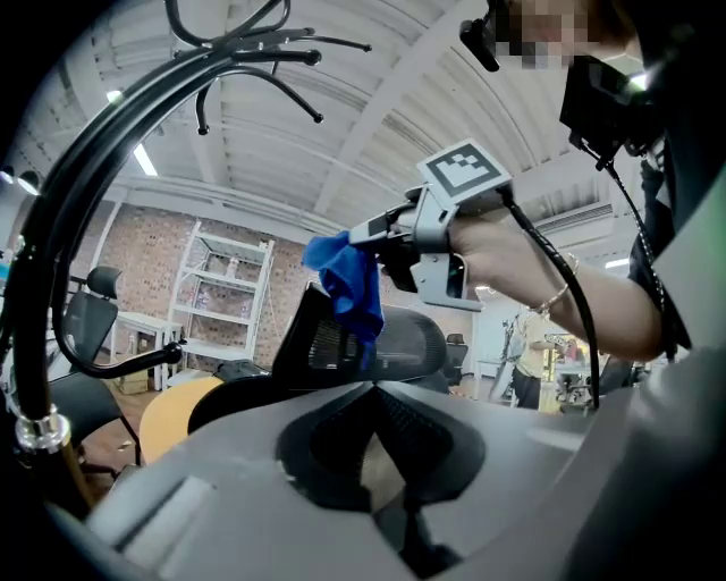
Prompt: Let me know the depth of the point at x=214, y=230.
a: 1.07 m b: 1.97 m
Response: b

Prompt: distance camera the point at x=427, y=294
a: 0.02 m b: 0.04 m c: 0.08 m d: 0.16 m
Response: d

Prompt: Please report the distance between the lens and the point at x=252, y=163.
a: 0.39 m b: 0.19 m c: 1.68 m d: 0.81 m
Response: c

